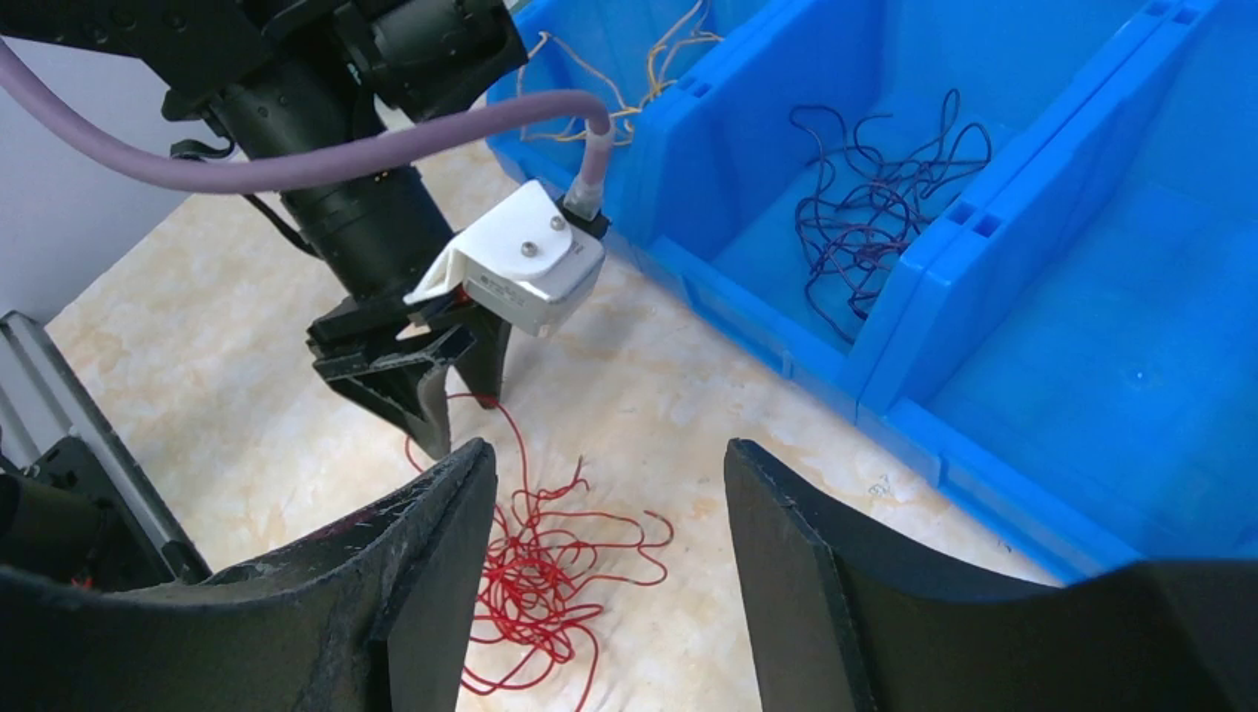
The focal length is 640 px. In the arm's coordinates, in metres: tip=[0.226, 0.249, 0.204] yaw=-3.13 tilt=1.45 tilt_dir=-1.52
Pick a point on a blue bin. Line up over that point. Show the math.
Blue bin: pixel (1059, 396)
Going straight down, the gripper lands at: (722, 616)
Offset right in the image ≈ 0.173 m
Offset up in the image ≈ 0.090 m
Image right, in the arm's axes = (cos(yaw), sin(yaw)) = (cos(-3.13), sin(-3.13)) = (-1.000, -0.012)
Image up, in the arm's axes = (-sin(yaw), cos(yaw)) = (0.012, -1.000)
Move = offset right × image right + offset up × image up = 0.173 × (-1.000, -0.012) + 0.090 × (0.012, -1.000) = (-0.172, -0.092) m
Goal = tip + move = (0.226, 0.249) + (-0.172, -0.092) = (0.054, 0.157) m
Length of the move = √((-0.172)² + (-0.092)²) = 0.195 m
Already lined up (within 0.02 m)? 0.195 ≥ 0.02, so no
